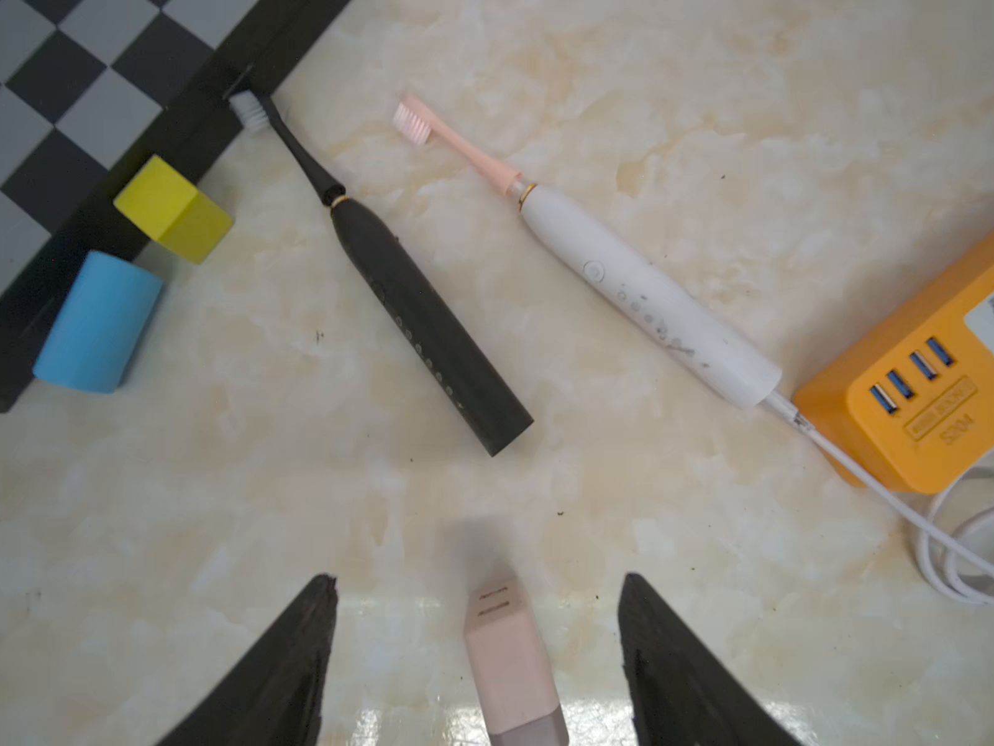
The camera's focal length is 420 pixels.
Query: If the photo were rotated 180 degrees, would the orange power strip be to the left or right of the small pink block @ x=510, y=651?
Result: left
Query: Which object has less sideways clearance from the picture's right border, the orange power strip or the small pink block @ x=510, y=651?
Result: the orange power strip
